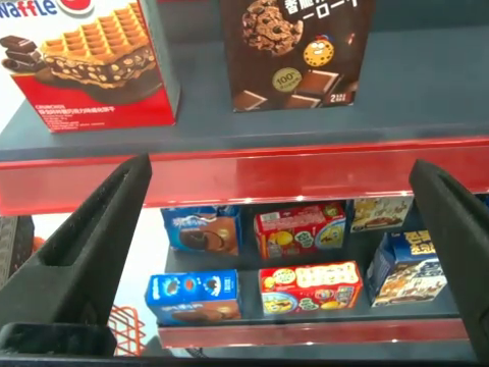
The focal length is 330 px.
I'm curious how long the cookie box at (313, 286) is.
Around 149 mm.

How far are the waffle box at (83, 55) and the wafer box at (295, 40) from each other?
Around 129 mm.

